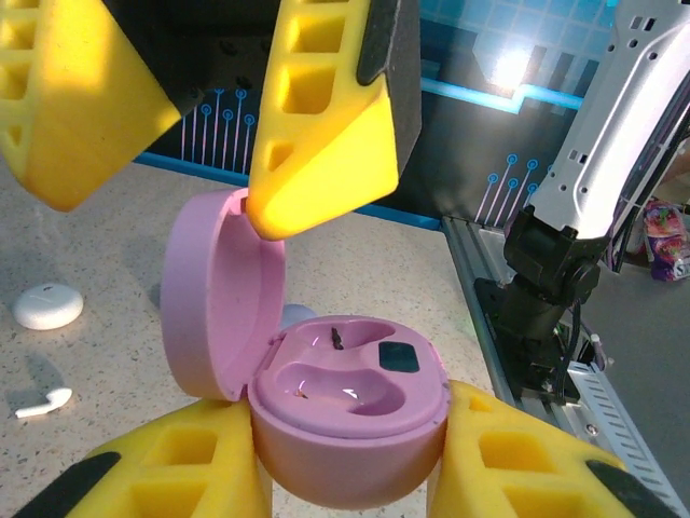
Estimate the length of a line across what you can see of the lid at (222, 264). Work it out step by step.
Real size ≈ 3.5 cm
Endpoints: (222, 190), (222, 398)
Apparent size = 398 - 190 = 208 px
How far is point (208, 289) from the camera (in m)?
0.06
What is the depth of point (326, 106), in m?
0.09
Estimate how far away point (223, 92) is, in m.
0.68
